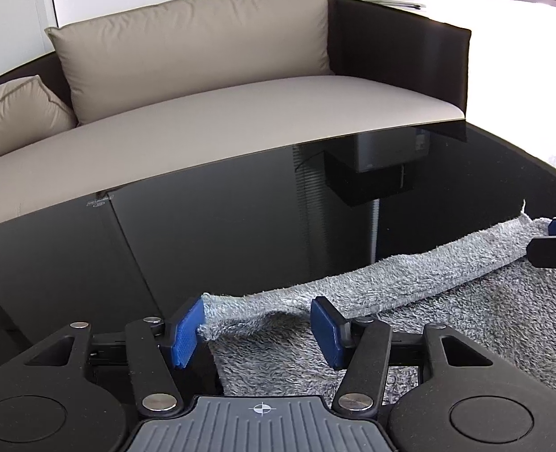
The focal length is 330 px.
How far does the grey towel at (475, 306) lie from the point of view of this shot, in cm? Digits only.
17.7
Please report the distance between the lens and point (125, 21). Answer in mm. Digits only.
817
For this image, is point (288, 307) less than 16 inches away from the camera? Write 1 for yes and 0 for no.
1
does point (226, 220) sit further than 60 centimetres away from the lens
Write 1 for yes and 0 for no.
0
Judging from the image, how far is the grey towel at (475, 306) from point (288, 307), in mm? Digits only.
119
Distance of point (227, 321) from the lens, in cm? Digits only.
18.4
